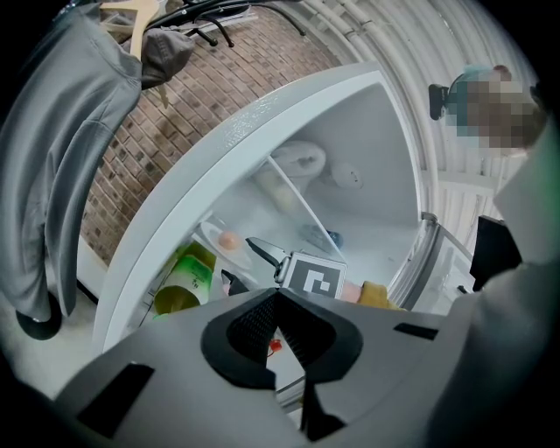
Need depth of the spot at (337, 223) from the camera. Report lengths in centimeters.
54.2 cm
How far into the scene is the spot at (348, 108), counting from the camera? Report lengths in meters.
0.213 m
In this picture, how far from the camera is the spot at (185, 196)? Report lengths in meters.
0.077 m
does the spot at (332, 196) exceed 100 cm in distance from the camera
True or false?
false
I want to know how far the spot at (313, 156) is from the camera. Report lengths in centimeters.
33.1 cm
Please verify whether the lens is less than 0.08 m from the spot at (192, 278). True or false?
false
